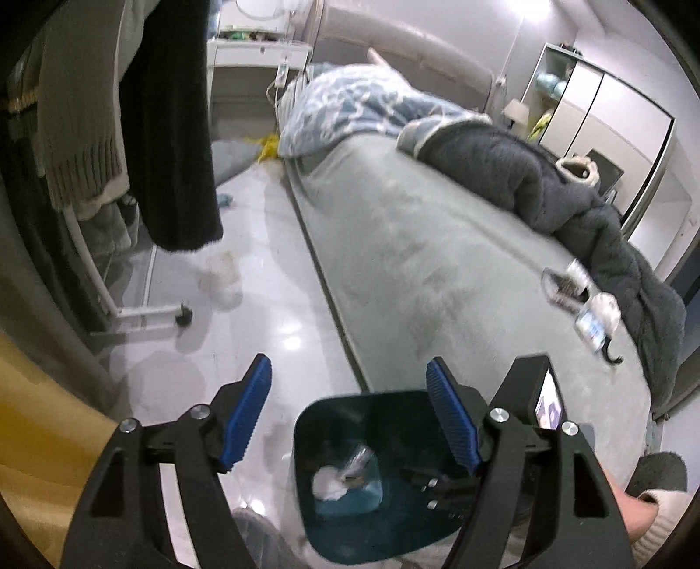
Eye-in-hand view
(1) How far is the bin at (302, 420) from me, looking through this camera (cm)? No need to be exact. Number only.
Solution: 28
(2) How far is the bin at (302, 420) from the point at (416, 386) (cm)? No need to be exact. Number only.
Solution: 18
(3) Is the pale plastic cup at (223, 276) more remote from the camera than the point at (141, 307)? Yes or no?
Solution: yes
